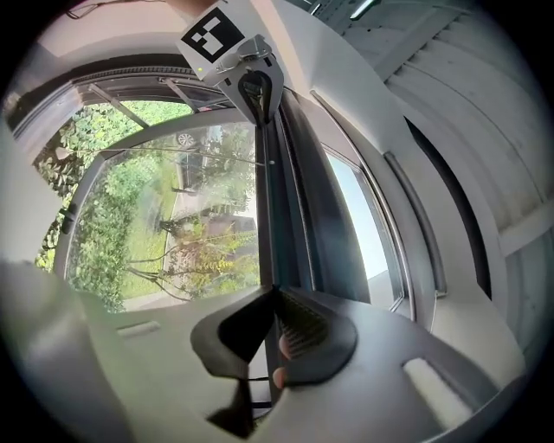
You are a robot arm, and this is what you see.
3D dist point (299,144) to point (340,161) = 0.614 m
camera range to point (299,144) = 0.168 m
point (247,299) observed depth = 0.083 m
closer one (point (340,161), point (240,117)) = Point (240,117)
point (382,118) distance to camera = 0.376 m
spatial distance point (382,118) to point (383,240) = 0.549 m
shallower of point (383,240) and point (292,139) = Point (292,139)
